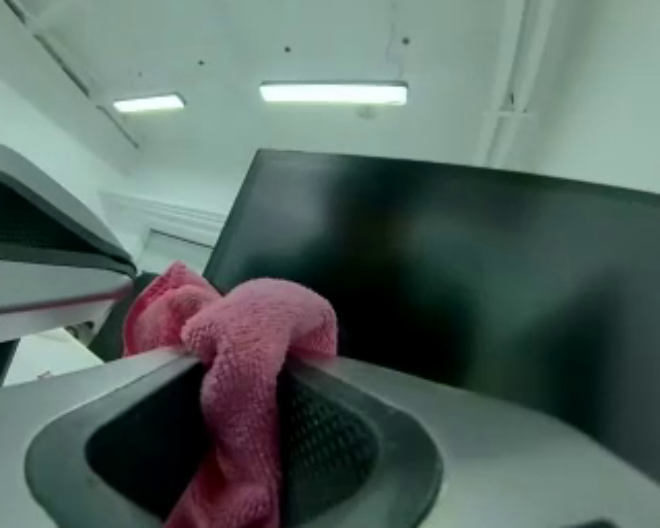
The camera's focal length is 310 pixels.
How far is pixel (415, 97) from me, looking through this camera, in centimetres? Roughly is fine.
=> Around 257 centimetres.
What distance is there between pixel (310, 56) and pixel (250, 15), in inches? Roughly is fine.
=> Around 25 inches.
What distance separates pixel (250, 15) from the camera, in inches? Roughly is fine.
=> Around 78 inches.
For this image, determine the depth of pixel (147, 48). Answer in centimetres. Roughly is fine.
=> Around 236 centimetres.
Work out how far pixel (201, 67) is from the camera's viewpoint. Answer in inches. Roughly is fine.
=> Around 102 inches.
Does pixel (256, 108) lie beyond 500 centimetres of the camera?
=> No.
